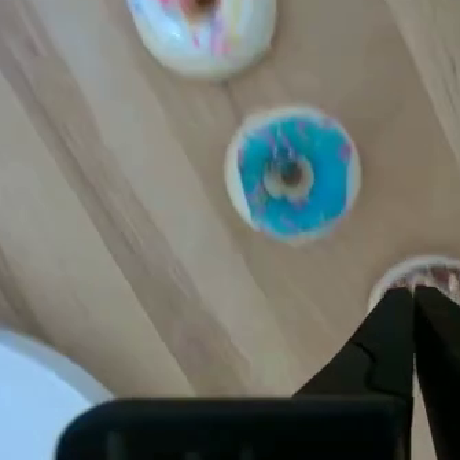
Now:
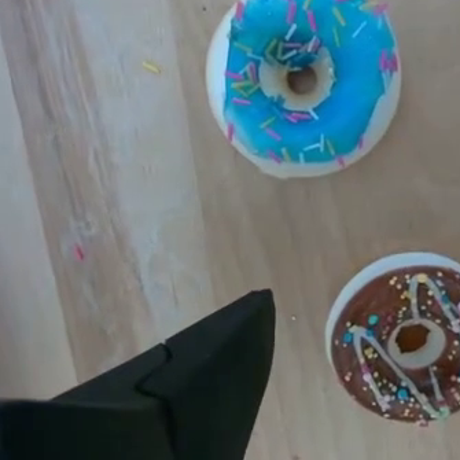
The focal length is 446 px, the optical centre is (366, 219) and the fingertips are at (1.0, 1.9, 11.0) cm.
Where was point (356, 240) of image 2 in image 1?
[366, 264]
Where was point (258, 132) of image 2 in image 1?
[279, 223]
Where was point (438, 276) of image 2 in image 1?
[429, 270]
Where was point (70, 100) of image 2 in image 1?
[148, 246]
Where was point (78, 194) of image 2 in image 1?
[174, 301]
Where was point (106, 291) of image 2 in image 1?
[213, 357]
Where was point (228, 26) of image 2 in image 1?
[236, 165]
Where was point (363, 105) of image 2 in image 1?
[338, 179]
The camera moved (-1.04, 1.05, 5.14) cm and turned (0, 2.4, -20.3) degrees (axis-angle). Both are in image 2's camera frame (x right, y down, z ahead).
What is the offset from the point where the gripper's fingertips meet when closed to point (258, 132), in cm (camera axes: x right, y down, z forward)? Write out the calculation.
In image 1: (279, 223)
Lens distortion: small
Corrected for the turn = (279, 223) rotated by (0, -2.4, 20.3) degrees = (264, 189)
Parallax in y = 189 - 132 = 57 px
Pixels from centre = 189 - 219 = -30 px
Depth = (focal length · move down - pixels from centre · move ahead) / parallax = (446 · 1.05 - (-30) · 5.14) / 57 = (468.3 - (-154.2)) / 57 = 622.5 / 57 = 10.9 cm
Right of the camera = (x - centre x) · depth / focal length = (258 - 366) · 10.9 / 446 = -2.6 cm
Down from the camera = (y - centre y) · depth / focal length = (132 - 219) · 10.9 / 446 = -2.1 cm
Offset = (right, down, depth) - fingertips = (-2.6, -2.1, 10.9) - (1.0, 1.9, 11.0) = (-3.6, -4.0, -0.1) cm
Between the fingers? no
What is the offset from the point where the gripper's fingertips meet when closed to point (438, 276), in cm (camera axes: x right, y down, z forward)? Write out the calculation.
In image 1: (429, 270)
Lens distortion: small
Corrected for the turn = (429, 270) rotated by (0, -2.4, 20.3) degrees = (389, 285)
Parallax in x = 389 - 438 = -49 px
Pixels from centre = 389 - 366 = 23 px
Depth = (focal length · move right - pixels from centre · move ahead) / parallax = (446 · (-1.04) - 23 · 5.14) / (-49) = (-463.84 - 118.22) / (-49) = -582.06 / (-49) = 11.9 cm
Right of the camera = (x - centre x) · depth / focal length = (438 - 366) · 11.9 / 446 = 1.9 cm
Down from the camera = (y - centre y) · depth / focal length = (276 - 219) · 11.9 / 446 = 1.5 cm
Offset = (right, down, depth) - fingertips = (1.9, 1.5, 11.9) - (1.0, 1.9, 11.0) = (0.9, -0.4, 0.9) cm
Between the fingers? maybe
